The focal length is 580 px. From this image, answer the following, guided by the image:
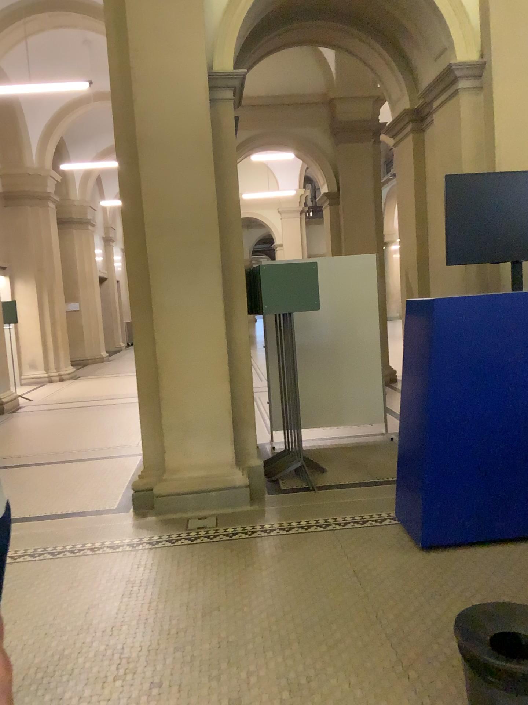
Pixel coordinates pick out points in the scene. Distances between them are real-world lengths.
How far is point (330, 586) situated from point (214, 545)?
904 millimetres

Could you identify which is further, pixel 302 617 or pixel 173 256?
pixel 173 256

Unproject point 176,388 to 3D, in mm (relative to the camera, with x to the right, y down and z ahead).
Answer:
(-663, 282, 4355)

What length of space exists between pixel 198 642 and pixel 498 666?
54.0 inches

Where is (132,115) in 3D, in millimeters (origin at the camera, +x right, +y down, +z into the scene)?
(-943, -1662, 4145)

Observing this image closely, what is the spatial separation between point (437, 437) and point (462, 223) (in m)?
1.29

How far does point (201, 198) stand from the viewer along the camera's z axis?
4250 mm

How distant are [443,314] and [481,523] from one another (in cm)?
125

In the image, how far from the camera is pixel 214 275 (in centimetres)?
438

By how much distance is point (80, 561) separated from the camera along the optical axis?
3551 mm

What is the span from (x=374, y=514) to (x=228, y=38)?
355 centimetres

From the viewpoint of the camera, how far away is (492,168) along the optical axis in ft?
14.3

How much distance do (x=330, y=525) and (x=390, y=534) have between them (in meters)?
0.40

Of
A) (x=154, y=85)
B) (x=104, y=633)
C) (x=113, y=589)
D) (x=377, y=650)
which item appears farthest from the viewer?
(x=154, y=85)

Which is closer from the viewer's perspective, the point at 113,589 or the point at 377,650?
the point at 377,650

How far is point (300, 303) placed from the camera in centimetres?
479

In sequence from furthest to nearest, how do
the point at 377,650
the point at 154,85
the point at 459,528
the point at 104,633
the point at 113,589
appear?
the point at 154,85
the point at 459,528
the point at 113,589
the point at 104,633
the point at 377,650

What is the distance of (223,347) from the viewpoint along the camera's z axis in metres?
4.45

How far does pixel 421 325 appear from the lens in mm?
3320

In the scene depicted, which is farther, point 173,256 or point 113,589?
point 173,256

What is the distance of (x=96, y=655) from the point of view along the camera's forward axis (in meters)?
2.58

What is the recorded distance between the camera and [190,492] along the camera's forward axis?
4.39 meters

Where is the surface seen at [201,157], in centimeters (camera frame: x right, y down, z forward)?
(-46, -139, 422)
